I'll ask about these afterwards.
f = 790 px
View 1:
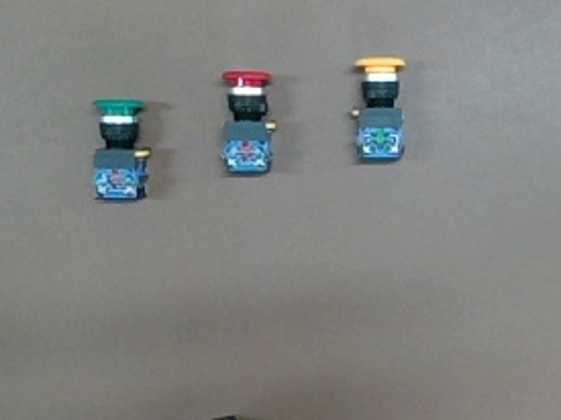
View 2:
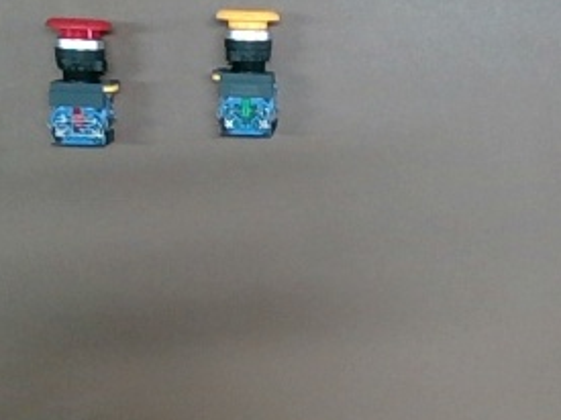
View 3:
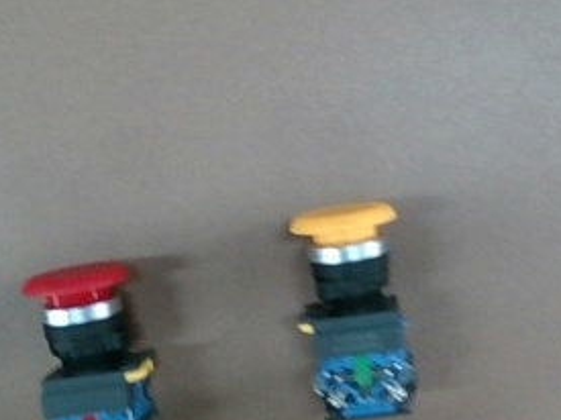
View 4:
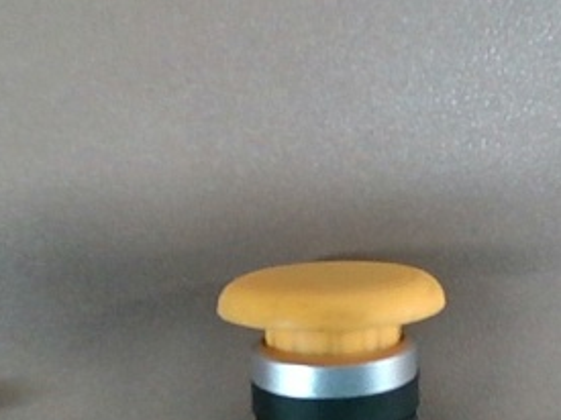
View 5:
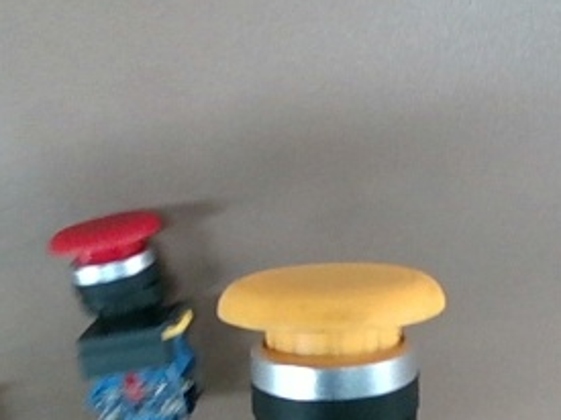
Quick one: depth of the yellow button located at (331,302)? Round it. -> 13 cm.
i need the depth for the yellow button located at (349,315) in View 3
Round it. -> 29 cm.
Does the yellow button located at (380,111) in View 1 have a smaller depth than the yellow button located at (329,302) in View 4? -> Nope.
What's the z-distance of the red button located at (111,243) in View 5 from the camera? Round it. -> 28 cm.
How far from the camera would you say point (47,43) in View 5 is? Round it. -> 30 cm.
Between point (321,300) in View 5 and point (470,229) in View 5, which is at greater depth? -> Point (470,229) in View 5.
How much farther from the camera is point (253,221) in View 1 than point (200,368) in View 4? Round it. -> 49 cm.
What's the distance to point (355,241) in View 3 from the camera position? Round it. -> 29 cm.
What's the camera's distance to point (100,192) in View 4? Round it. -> 16 cm.
